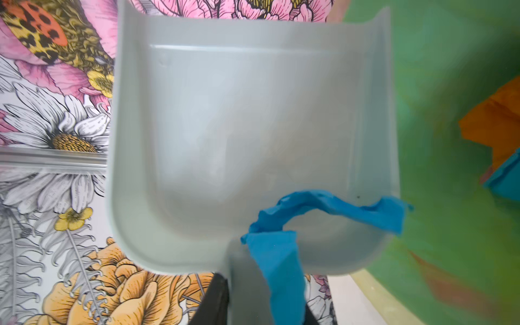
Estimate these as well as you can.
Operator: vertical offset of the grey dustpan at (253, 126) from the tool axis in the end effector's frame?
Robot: 55 mm up
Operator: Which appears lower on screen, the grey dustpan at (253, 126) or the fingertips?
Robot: the fingertips
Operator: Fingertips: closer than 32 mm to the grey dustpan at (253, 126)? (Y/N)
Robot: N
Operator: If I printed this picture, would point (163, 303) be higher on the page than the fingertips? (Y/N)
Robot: N
